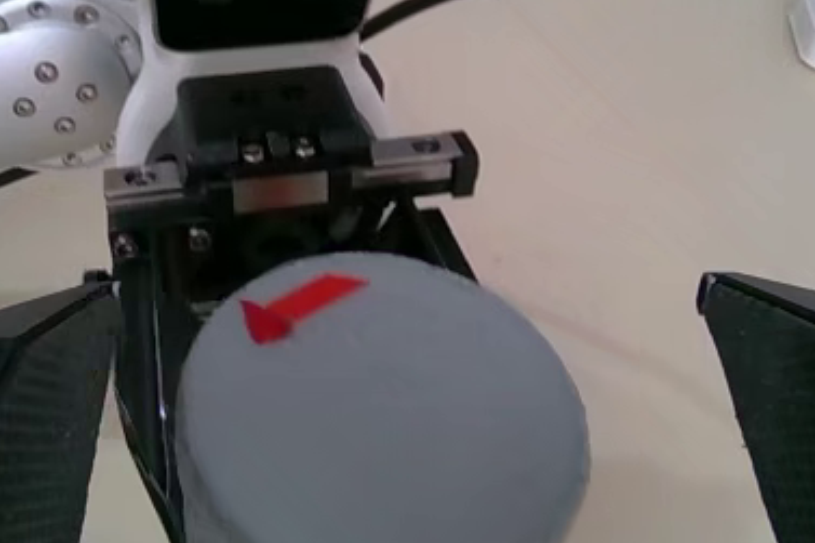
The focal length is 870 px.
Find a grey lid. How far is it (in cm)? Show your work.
Location: (385, 464)
Endpoints: (178, 443), (586, 443)
Span in pixels = 586 - 178 = 408 px
Physical span ≈ 4.4 cm
Distance from the camera = focal length · physical span / span in pixels = 870 · 4.4 / 408 = 9.4 cm
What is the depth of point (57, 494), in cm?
8.0
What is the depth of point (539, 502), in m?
0.088
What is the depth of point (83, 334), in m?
0.089
